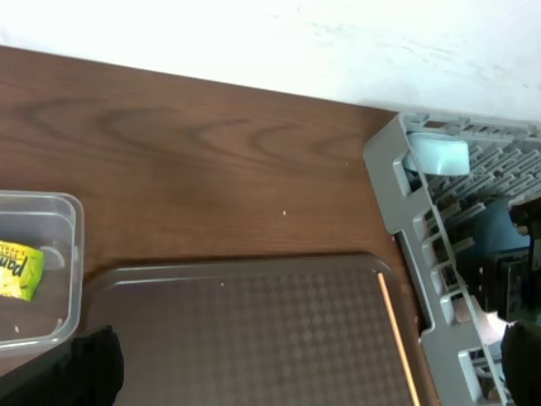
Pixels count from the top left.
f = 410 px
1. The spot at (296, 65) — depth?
~632 mm
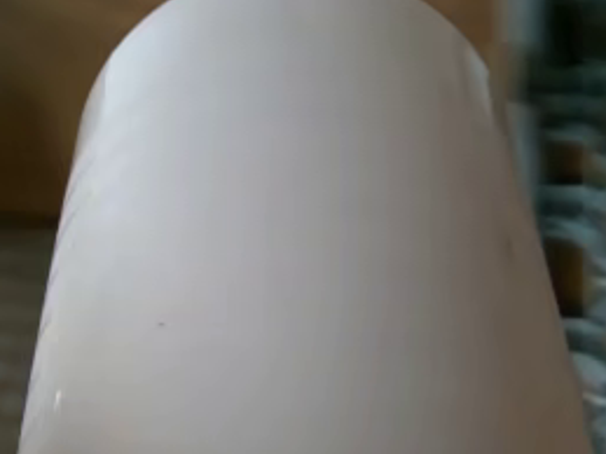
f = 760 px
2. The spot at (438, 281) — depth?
~80 mm
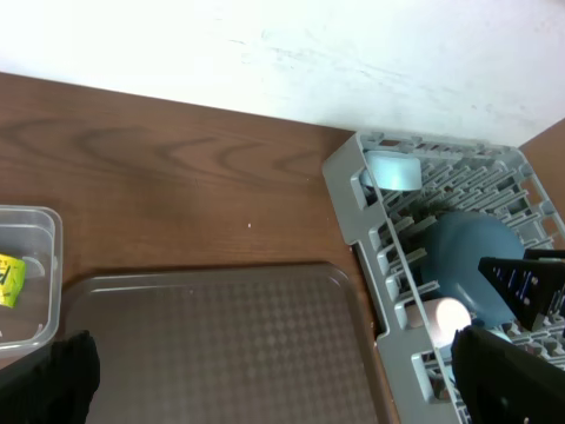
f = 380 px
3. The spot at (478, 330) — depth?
~89 mm
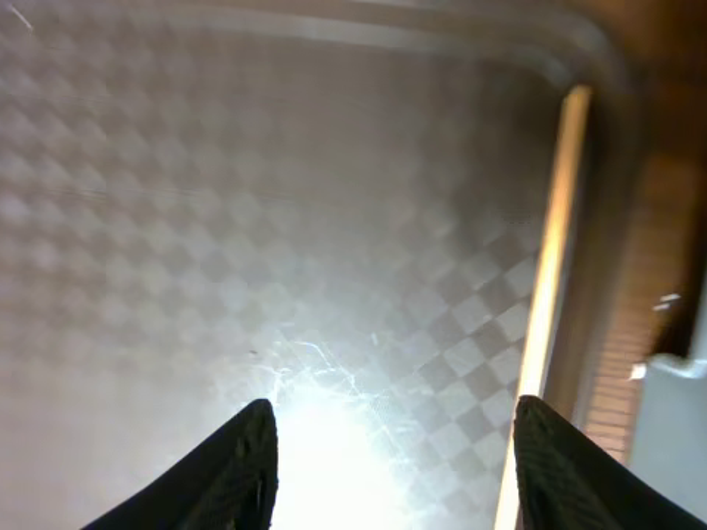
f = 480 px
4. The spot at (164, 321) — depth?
~210 mm
